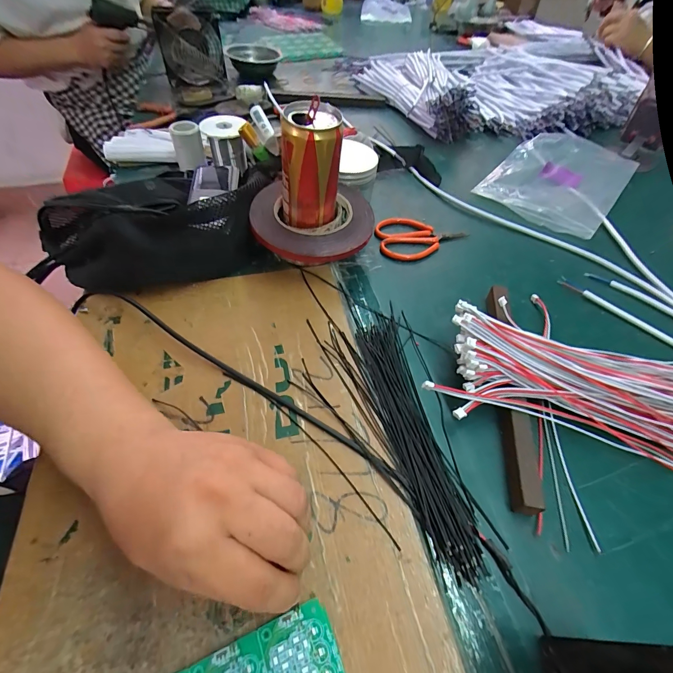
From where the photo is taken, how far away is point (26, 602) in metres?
0.212

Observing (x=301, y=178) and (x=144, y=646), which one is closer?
(x=144, y=646)

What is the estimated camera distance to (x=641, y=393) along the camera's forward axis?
11.42 inches

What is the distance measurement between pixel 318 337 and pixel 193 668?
0.239 meters

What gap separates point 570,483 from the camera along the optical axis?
0.877 ft

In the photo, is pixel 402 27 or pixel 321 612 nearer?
pixel 321 612

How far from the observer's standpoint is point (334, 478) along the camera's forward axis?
0.861 ft

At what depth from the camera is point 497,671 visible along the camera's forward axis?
7.98 inches

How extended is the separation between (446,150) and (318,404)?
1.776ft

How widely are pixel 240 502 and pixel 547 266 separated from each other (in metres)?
0.424

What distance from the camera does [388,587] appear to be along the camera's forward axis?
220 millimetres

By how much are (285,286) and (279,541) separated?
0.869ft

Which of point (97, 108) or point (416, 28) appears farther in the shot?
point (416, 28)

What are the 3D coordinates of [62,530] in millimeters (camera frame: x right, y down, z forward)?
(-182, 130, 236)

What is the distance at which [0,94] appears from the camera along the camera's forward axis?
89.2cm

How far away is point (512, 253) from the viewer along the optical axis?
1.447 feet

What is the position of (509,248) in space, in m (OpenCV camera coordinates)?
(0.218, -0.111, 0.447)

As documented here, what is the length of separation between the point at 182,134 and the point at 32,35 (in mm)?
606

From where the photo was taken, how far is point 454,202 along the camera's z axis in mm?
512

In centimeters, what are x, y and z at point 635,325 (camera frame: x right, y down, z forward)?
(31.3, -1.2, 37.1)

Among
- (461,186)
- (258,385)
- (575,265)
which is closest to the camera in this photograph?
(258,385)

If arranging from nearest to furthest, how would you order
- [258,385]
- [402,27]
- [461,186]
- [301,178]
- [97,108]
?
[258,385]
[301,178]
[461,186]
[97,108]
[402,27]

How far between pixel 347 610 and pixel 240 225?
348 mm
